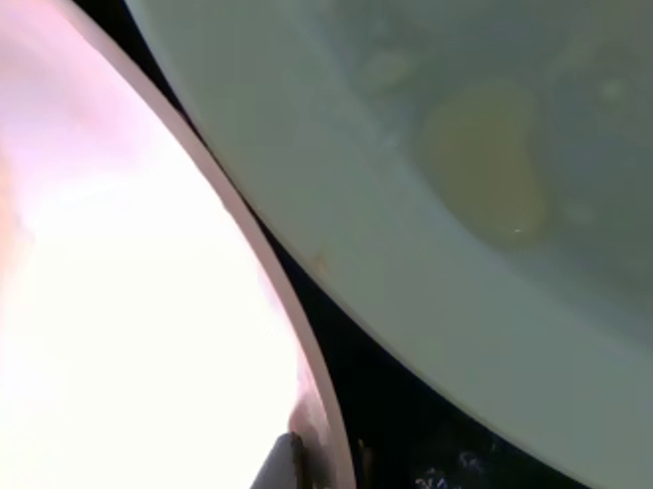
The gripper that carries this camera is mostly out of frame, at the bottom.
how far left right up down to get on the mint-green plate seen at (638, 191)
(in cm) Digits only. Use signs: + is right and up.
4.0, 4.4
